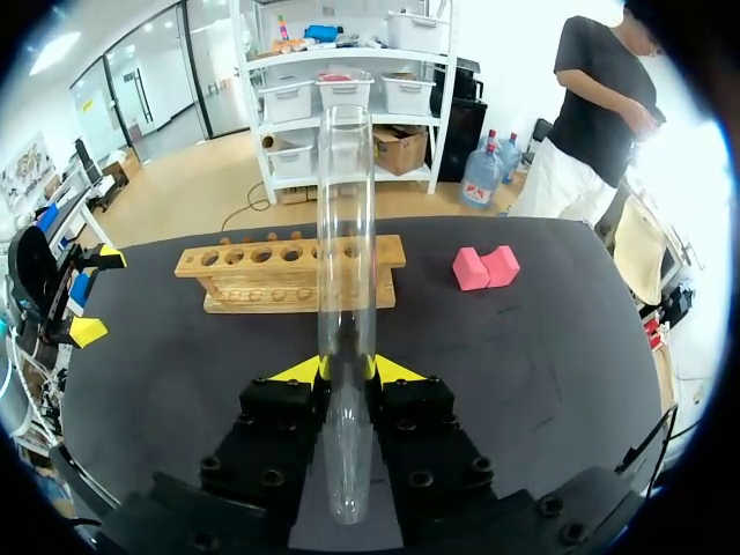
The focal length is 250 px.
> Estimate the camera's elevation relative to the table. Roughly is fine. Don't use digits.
Twenty-five centimetres
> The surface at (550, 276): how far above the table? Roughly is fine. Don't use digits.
Zero centimetres
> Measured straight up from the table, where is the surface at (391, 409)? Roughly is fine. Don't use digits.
Seventeen centimetres
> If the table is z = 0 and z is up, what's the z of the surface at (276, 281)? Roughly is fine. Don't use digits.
Two centimetres
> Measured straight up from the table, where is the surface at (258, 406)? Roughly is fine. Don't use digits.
Seventeen centimetres
